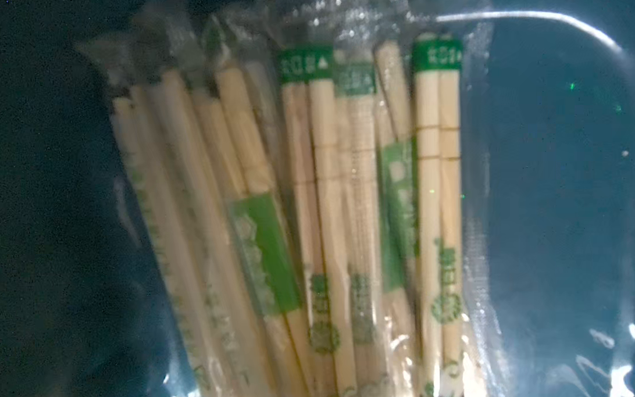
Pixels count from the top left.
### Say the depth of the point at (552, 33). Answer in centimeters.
8.5

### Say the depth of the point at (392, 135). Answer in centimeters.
8.5

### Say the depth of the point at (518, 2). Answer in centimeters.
8.5

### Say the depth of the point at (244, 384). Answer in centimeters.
9.3

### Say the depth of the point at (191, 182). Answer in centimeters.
8.7

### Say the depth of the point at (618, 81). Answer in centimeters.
8.5

